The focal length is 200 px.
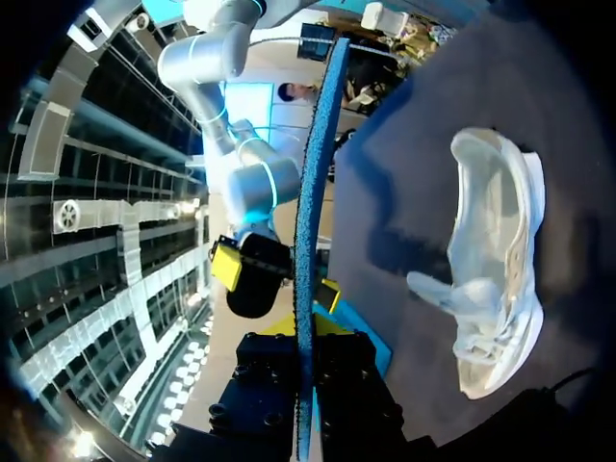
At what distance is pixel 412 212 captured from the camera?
1.243ft

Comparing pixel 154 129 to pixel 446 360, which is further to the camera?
pixel 154 129

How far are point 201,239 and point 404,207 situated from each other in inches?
274.97

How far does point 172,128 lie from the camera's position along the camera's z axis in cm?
425.0

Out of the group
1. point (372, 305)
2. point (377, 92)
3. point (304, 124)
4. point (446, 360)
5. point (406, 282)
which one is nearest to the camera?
point (446, 360)

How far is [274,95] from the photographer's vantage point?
163.6 cm

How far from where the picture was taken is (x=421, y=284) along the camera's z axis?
12.8 centimetres

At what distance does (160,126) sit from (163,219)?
2.588m

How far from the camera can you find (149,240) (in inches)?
167.81

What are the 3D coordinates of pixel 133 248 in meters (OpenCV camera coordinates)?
(-3.929, 0.297, 3.374)

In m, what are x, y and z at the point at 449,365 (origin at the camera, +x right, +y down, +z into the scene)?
(0.225, 0.203, 0.210)

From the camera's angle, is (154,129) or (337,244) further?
(154,129)

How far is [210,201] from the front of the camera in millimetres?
2249

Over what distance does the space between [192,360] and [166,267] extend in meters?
2.886

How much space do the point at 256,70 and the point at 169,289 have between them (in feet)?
19.710

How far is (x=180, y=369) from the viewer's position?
13.385 feet

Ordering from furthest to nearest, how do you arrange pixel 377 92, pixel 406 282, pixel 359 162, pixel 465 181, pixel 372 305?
1. pixel 377 92
2. pixel 359 162
3. pixel 372 305
4. pixel 406 282
5. pixel 465 181

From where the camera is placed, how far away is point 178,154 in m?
4.540

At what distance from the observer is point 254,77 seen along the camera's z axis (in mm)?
1795

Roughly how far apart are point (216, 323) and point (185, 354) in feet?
13.442

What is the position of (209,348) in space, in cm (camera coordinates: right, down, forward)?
(-124.8, 145.4, 210.9)

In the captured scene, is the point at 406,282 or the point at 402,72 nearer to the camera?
the point at 406,282

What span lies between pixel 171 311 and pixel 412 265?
6.752 m
